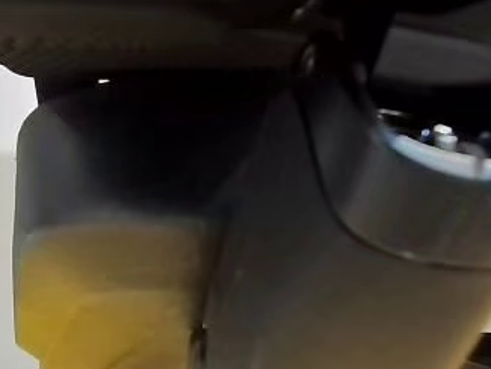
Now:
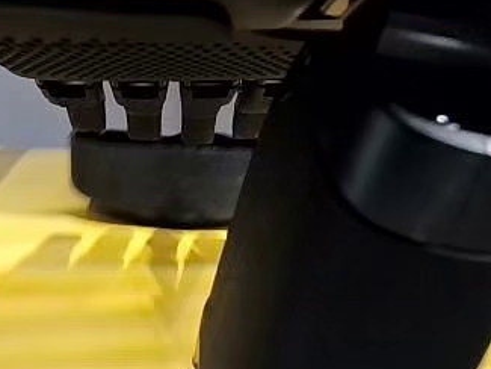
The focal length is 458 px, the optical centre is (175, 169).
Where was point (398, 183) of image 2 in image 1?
on the gripper
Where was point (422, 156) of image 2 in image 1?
on the gripper
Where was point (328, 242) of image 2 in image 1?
on the gripper
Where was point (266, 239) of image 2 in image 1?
on the gripper
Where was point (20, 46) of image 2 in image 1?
on the gripper
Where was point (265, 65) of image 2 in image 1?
on the gripper
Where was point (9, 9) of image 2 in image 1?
on the gripper
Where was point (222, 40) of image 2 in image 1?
on the gripper
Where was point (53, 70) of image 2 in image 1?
on the gripper
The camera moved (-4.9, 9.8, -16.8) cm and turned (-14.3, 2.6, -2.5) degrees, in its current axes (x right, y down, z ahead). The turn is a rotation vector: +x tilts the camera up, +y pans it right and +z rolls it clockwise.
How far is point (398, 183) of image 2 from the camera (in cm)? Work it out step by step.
Match in image 1: it moves with the camera, so can't triangulate
Depth ≈ 5.5 cm
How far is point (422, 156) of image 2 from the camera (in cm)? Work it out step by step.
Match in image 1: it moves with the camera, so can't triangulate
Depth ≈ 5.3 cm
